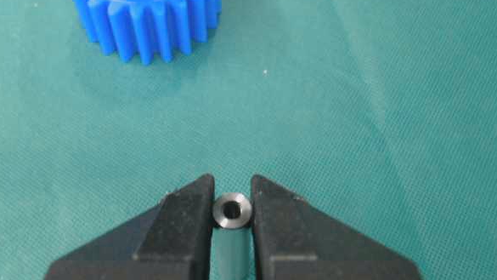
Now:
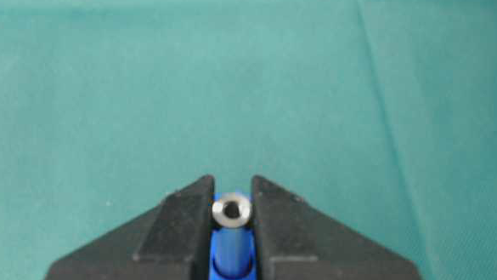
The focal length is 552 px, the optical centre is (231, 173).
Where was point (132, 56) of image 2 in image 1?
out of view
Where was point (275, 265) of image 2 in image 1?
on the gripper
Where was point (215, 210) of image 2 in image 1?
moved
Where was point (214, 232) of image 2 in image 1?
moved
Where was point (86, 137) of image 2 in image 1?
out of view
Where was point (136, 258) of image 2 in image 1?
on the gripper
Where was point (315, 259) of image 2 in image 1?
on the gripper
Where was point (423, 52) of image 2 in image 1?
out of view
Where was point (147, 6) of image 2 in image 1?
out of view
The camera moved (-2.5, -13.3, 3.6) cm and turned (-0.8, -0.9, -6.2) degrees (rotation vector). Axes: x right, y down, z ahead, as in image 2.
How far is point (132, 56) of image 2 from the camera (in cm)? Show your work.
Same point in image 1: out of view, so can't triangulate
Estimated depth ≈ 27.7 cm
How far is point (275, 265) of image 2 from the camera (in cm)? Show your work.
Same point in image 1: it moves with the camera, so can't triangulate
Estimated depth ≈ 9.8 cm
